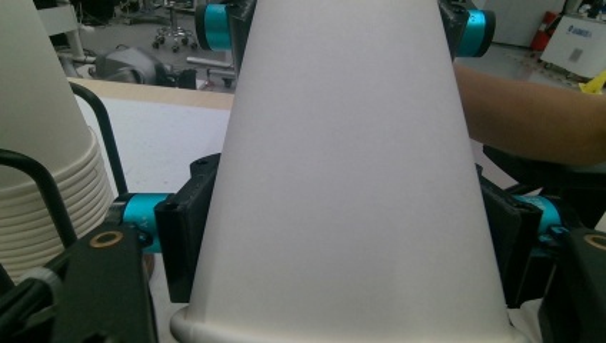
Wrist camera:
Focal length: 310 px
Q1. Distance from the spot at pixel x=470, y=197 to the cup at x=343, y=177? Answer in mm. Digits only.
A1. 29

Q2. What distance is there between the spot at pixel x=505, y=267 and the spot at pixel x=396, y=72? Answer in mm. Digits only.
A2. 54

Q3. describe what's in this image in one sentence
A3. A black gripper with teal parts is around a large white tapered object in a lab-like room, with a ridged white stack at the left and a person's bare arm at the right.

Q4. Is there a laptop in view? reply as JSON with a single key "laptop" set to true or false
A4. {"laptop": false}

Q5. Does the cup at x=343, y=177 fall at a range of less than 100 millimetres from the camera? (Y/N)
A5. Y.

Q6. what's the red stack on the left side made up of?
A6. It's white, not red; looks like nested cups.

